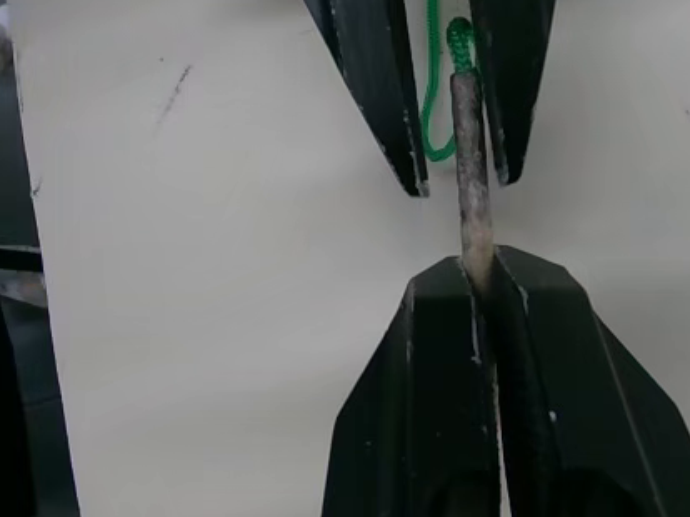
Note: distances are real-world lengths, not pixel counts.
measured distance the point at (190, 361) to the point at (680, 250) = 119 mm
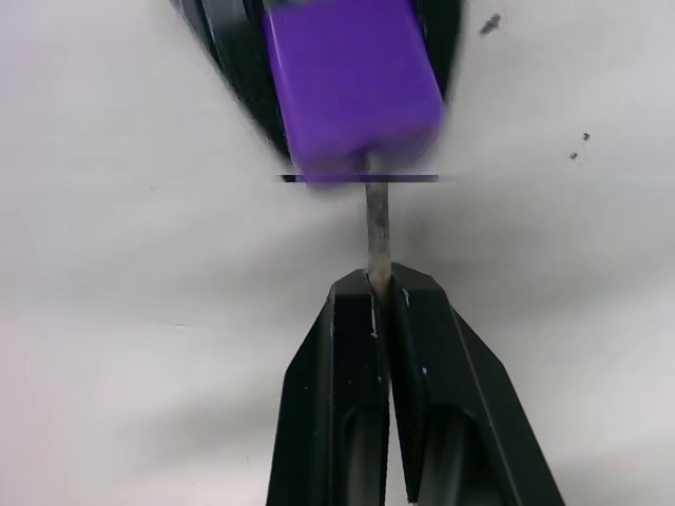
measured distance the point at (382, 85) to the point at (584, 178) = 62 mm
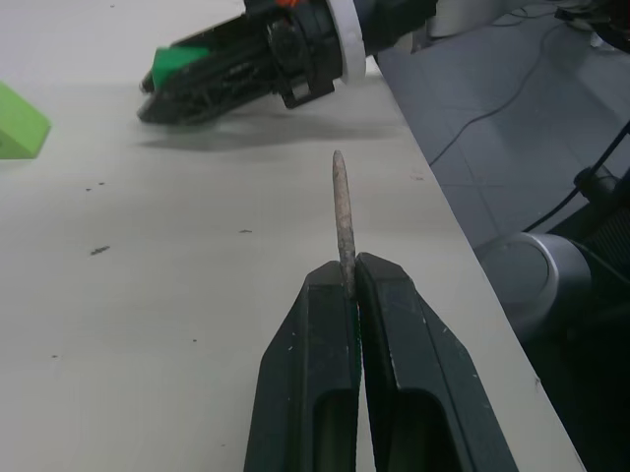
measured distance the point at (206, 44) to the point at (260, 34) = 48 mm
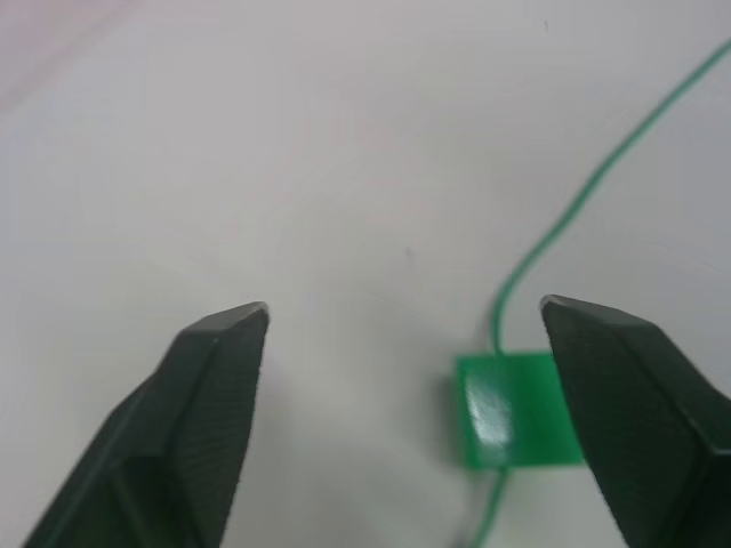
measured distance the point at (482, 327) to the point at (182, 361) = 98 mm
